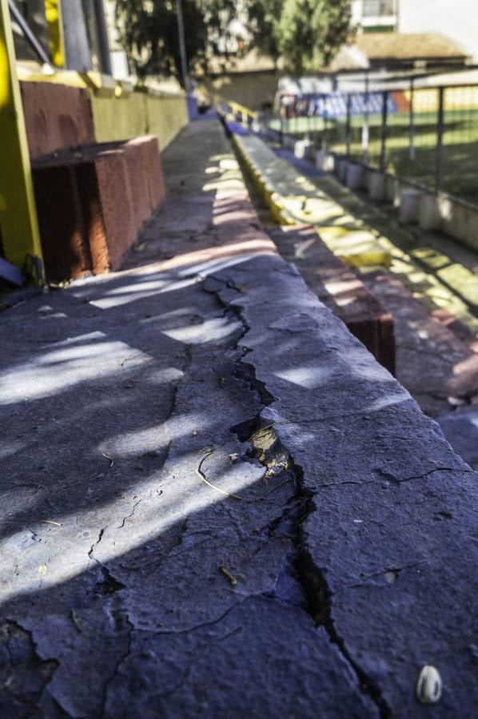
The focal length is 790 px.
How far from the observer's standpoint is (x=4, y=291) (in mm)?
3297

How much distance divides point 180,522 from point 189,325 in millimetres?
1319

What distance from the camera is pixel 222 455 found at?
1.75m

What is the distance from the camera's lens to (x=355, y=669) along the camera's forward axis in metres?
1.10

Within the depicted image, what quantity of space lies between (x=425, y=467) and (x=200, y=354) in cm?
100

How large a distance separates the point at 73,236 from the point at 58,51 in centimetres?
275

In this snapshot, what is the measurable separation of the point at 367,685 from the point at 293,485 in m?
0.54

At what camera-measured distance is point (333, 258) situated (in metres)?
4.13

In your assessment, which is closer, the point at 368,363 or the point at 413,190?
the point at 368,363

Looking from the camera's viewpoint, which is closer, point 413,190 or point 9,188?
point 9,188

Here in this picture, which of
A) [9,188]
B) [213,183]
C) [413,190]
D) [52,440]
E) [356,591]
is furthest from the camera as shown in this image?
[413,190]

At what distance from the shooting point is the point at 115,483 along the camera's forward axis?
1.67 m

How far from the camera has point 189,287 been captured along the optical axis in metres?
3.26

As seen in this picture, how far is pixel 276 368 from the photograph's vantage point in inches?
84.9

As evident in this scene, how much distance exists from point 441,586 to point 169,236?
3.42 meters

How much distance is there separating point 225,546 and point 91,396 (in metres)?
0.86

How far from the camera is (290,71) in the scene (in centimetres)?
4634

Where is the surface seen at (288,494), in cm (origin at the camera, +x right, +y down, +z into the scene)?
(10, 27, 155)

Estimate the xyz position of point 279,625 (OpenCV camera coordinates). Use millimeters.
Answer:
(62, 406, 1209)

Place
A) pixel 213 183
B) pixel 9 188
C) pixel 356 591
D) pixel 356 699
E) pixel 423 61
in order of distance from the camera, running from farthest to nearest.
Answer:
1. pixel 423 61
2. pixel 213 183
3. pixel 9 188
4. pixel 356 591
5. pixel 356 699

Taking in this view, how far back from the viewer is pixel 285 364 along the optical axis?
2.18 metres

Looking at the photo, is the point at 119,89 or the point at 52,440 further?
the point at 119,89

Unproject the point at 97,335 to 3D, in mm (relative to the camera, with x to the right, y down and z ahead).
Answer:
(-482, -83, 2693)
